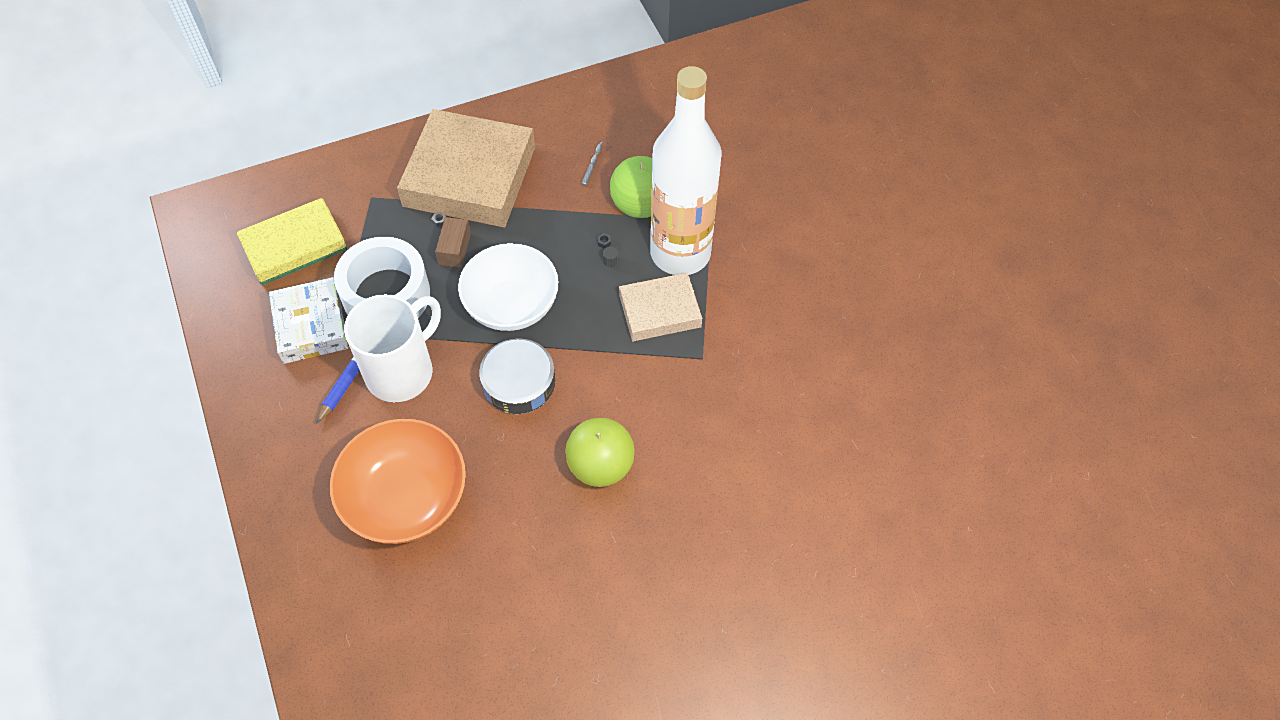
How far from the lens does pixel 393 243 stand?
1.34 meters

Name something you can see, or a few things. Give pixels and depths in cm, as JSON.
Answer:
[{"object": "can", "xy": [517, 376], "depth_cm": 127.1}, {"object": "box", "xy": [660, 306], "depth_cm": 133.2}]

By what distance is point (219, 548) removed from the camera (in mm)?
2020

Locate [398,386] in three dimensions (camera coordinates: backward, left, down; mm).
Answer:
(-1263, 272, 30)

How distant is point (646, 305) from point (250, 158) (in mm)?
1479

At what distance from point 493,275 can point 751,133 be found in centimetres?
40.7

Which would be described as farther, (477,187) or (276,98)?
(276,98)

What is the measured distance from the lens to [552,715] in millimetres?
1119

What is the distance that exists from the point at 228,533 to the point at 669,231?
45.76 inches

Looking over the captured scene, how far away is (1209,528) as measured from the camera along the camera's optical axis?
4.011 ft

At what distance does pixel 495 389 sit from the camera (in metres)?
1.26

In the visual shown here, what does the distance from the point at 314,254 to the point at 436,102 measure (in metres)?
1.27

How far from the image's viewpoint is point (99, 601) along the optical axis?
1969 millimetres

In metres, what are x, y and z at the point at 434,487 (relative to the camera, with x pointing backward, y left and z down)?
(-1.236, 0.226, 0.140)

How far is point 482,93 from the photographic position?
2570mm

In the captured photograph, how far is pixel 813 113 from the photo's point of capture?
4.979 ft
